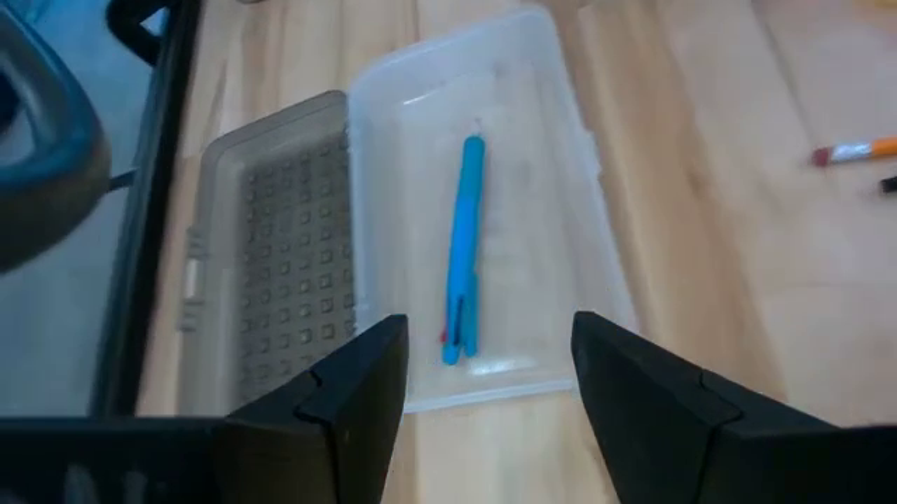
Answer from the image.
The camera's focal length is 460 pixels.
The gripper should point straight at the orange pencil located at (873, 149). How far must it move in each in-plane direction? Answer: Right 18.1 centimeters, up 3.2 centimeters.
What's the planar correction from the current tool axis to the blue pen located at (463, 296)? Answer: Left 0.4 centimeters, down 4.8 centimeters.
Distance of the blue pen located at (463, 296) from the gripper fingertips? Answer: About 13.5 centimeters.
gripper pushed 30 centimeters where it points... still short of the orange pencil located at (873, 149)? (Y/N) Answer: N.
